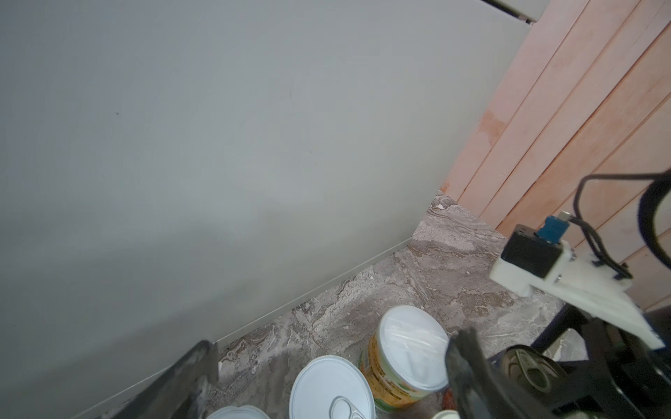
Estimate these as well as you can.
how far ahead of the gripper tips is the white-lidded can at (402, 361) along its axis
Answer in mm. 75 mm.
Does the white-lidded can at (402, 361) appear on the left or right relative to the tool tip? Right.
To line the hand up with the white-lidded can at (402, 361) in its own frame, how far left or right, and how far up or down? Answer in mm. Right by 69 mm, down by 121 mm.
